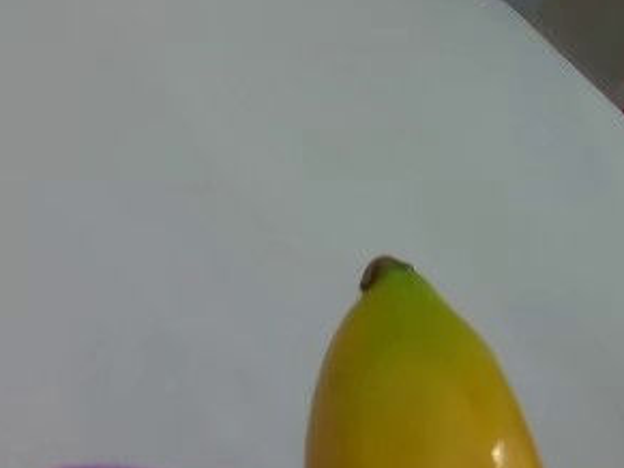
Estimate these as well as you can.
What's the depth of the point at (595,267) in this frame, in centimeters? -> It's roughly 60.2 centimeters from the lens.
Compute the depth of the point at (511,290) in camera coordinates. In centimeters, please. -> Around 54.4 centimeters.
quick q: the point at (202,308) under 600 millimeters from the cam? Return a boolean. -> true
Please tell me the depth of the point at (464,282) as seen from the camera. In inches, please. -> About 20.8 inches.
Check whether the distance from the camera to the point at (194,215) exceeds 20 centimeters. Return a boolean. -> true
